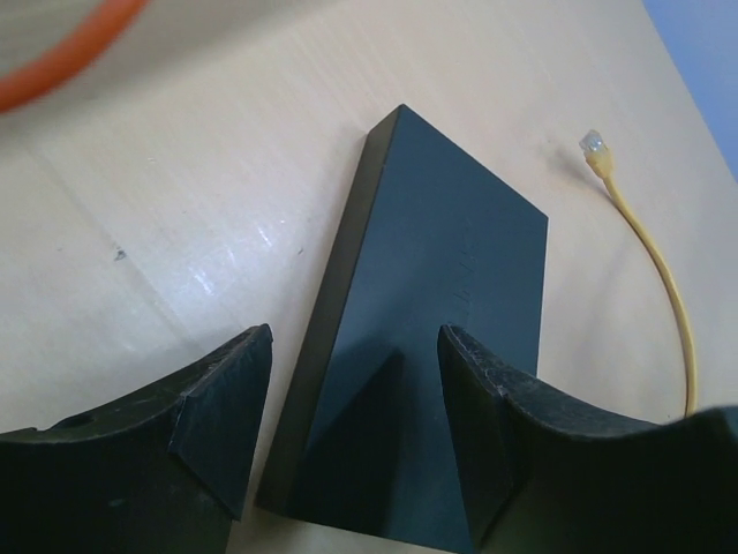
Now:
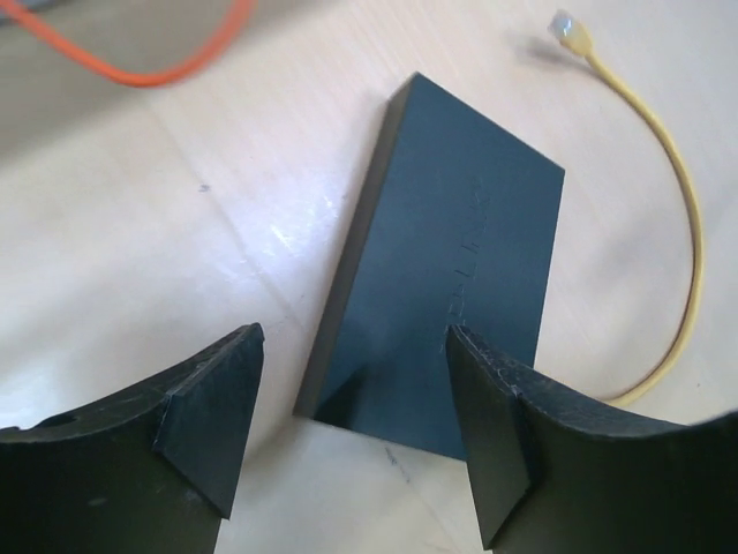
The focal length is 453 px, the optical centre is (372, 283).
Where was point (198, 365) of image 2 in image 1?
on the gripper
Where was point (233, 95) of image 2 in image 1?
[156, 136]
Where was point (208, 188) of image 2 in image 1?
[125, 255]
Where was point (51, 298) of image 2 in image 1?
out of view
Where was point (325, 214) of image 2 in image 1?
[280, 276]
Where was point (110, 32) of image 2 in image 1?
out of view
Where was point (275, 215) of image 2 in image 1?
[217, 283]
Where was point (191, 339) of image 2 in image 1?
hidden
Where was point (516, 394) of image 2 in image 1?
on the gripper
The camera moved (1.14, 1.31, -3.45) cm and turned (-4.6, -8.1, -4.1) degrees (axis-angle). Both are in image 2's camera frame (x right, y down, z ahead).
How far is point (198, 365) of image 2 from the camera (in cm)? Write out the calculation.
Match in image 1: it moves with the camera, so can't triangulate
Depth ≈ 10.7 cm
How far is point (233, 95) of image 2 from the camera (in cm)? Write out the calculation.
Match in image 1: (156, 136)
Lens distortion: small
Corrected for the turn = (156, 136) rotated by (4.6, 8.1, 4.1) degrees = (237, 91)
Parallax in x = 237 - 233 = 4 px, too small to triangulate
Depth ≈ 18.6 cm
